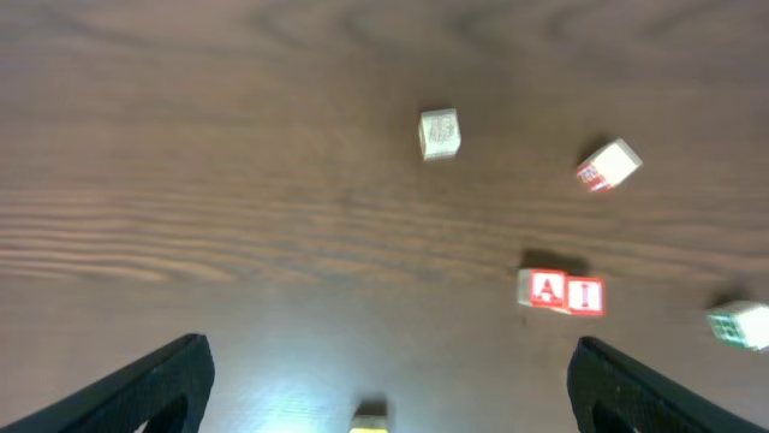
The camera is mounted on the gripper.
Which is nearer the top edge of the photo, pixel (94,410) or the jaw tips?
the jaw tips
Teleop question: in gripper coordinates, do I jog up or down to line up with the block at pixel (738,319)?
down
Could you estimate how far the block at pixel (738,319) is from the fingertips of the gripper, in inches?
14.6
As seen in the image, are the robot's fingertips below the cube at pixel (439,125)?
yes
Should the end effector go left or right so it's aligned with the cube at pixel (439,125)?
right
